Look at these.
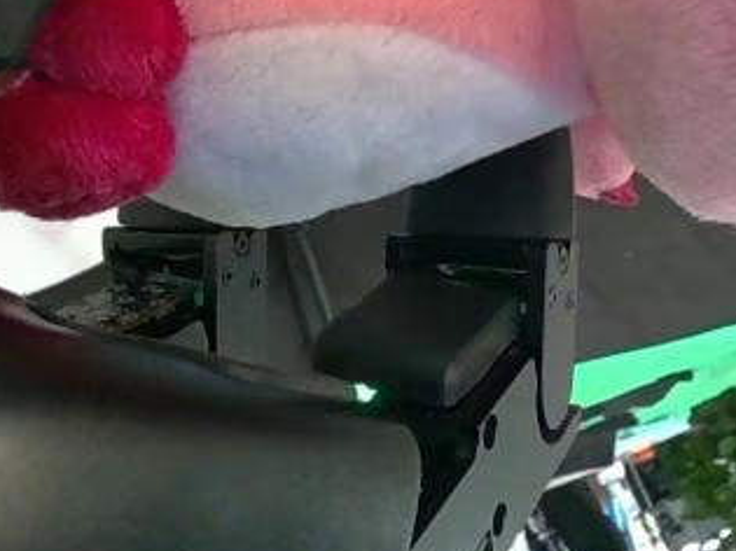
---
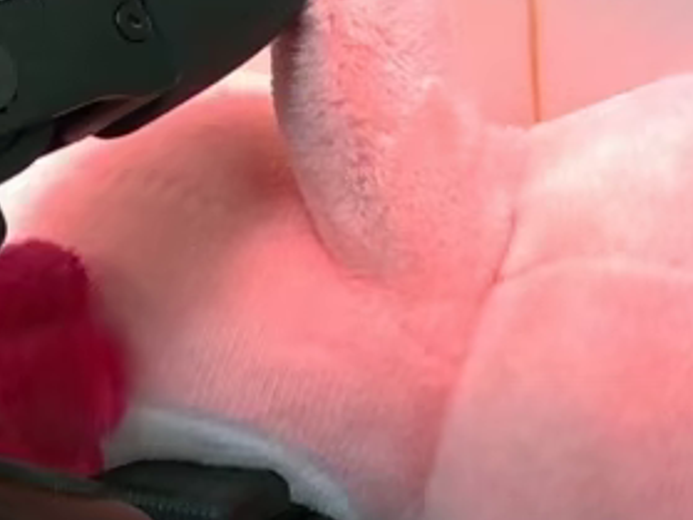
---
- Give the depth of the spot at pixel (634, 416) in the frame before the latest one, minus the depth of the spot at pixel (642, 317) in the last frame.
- 106.6 centimetres
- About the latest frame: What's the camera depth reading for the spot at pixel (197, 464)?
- 11.6 centimetres
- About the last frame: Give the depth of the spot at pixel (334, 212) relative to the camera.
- 11.2 centimetres
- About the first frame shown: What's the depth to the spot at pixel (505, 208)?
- 13.4 centimetres
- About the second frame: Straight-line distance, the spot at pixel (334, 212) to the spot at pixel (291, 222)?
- 0.7 centimetres
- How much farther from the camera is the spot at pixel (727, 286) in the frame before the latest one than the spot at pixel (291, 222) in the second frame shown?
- 72.6 centimetres
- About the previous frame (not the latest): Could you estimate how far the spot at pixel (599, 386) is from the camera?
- 89.4 centimetres
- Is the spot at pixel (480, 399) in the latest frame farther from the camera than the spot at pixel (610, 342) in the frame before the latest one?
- no
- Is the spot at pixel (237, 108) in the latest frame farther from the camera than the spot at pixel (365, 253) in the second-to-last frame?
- no
